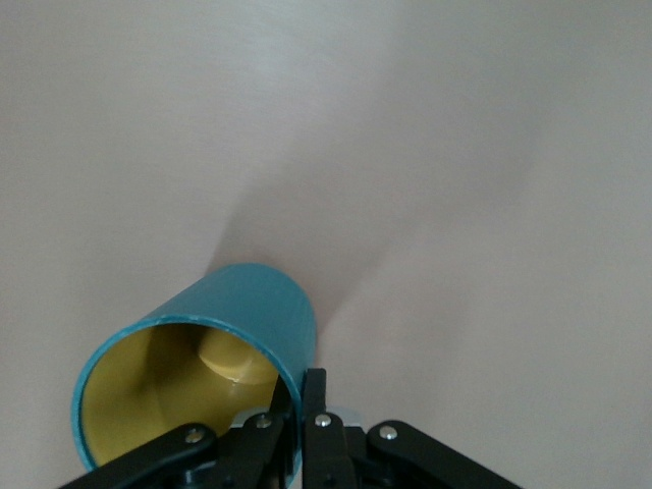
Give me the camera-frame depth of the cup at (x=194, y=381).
7.6 inches
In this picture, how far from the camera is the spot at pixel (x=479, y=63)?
8.2 inches
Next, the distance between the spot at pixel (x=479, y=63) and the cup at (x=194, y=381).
8.7 inches
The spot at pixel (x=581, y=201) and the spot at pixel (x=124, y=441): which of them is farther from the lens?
the spot at pixel (x=581, y=201)
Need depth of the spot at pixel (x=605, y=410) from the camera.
9.8 inches
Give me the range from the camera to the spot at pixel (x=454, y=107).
8.4 inches
